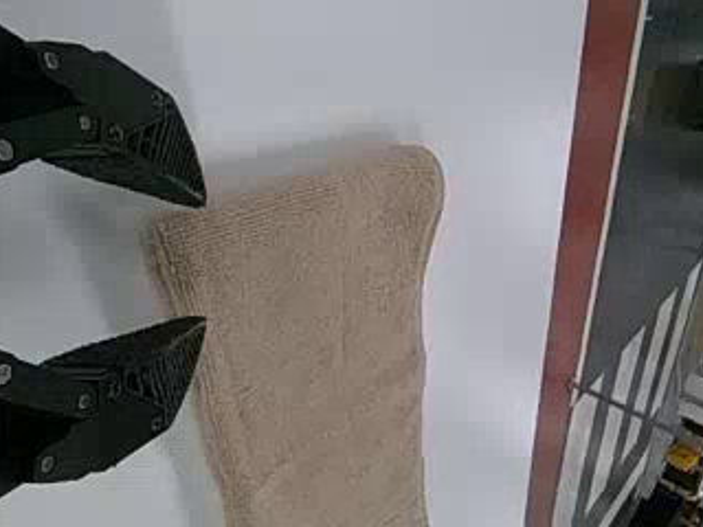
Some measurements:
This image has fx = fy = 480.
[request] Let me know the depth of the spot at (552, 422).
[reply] 333 centimeters
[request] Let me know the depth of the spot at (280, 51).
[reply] 24 centimeters
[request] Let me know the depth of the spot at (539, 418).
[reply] 315 centimeters
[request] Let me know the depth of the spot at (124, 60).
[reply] 20 centimeters
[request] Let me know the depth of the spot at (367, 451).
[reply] 38 centimeters
